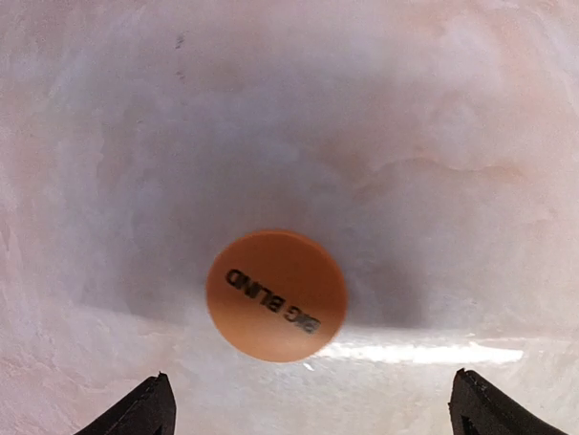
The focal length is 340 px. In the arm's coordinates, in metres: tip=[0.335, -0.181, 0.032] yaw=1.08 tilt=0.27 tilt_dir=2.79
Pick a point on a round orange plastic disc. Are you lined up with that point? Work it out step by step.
Round orange plastic disc: pixel (277, 295)
Going straight down, the gripper lands at: (312, 360)
Error right in the picture ≈ -0.011 m
Error up in the picture ≈ 0.026 m
Picture right, in the arm's axes = (cos(yaw), sin(yaw)) = (cos(1.08), sin(1.08)) = (0.471, 0.882)
Picture up, in the arm's axes = (-sin(yaw), cos(yaw)) = (-0.882, 0.471)
Move = error right * picture right + error up * picture up = -0.011 * (0.471, 0.882) + 0.026 * (-0.882, 0.471) = (-0.028, 0.003) m
Target = tip + move = (0.335, -0.181) + (-0.028, 0.003) = (0.307, -0.178) m
Length of the move = sqrt((-0.028)^2 + 0.003^2) = 0.028 m
Lined up (within 0.02 m)? 0.028 >= 0.02, so no
